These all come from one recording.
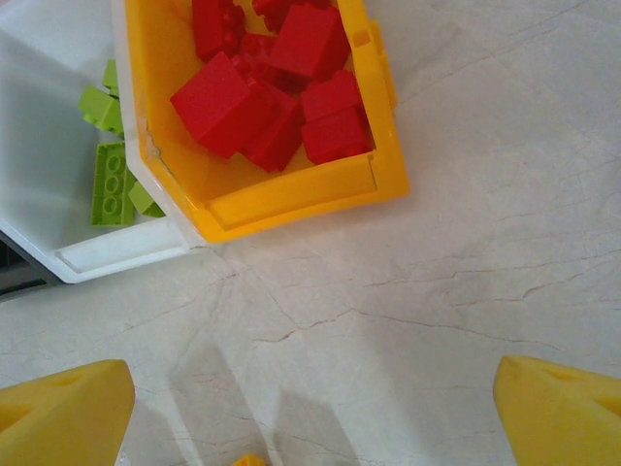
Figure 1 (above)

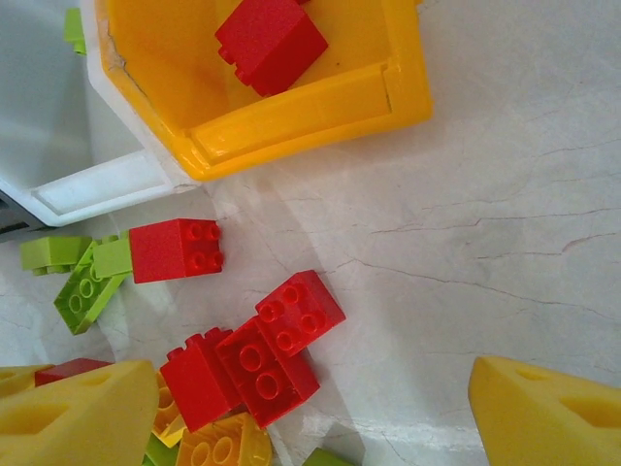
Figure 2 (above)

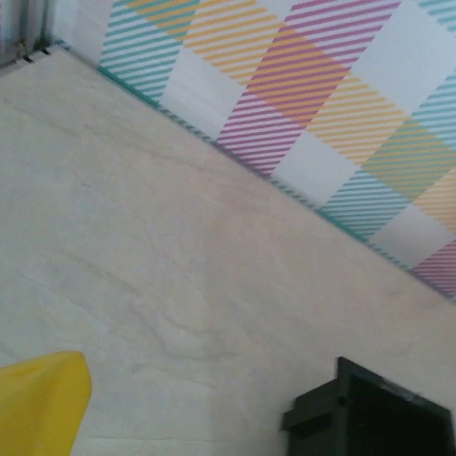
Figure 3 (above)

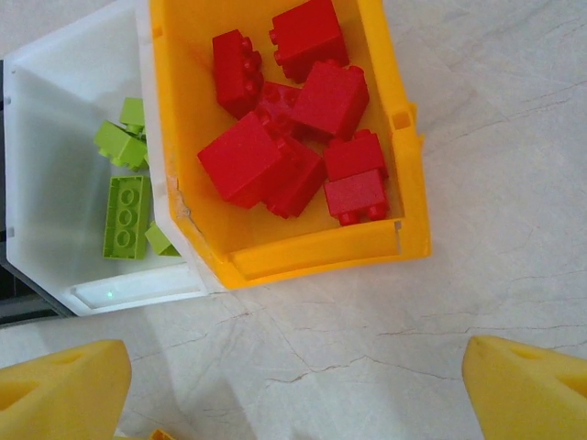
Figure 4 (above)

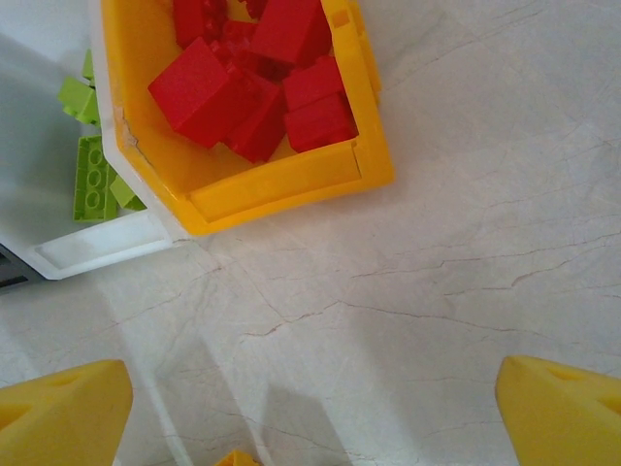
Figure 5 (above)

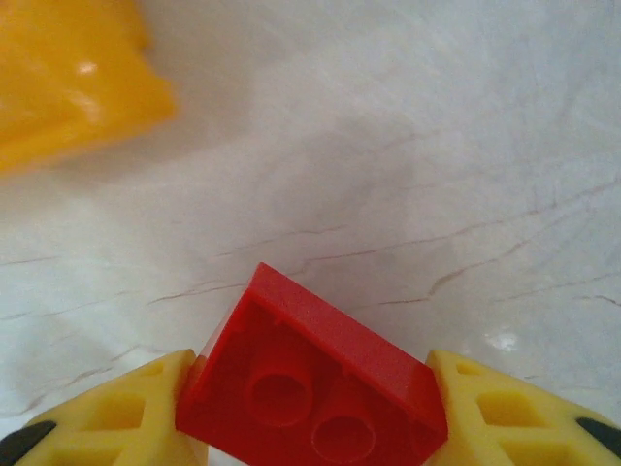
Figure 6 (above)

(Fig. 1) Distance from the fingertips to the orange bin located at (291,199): 12 cm.
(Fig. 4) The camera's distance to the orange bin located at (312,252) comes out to 19 cm.
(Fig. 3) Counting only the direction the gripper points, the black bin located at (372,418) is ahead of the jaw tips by 15 cm.
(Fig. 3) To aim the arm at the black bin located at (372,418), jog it 9 cm right and 22 cm down.
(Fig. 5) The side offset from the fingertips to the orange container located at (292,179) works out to 1 cm left.
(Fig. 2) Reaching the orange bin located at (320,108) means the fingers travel 0 cm right, 5 cm up and 10 cm forward.
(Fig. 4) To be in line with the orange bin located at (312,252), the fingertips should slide 1 cm right.
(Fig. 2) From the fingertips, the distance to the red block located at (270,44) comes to 15 cm.
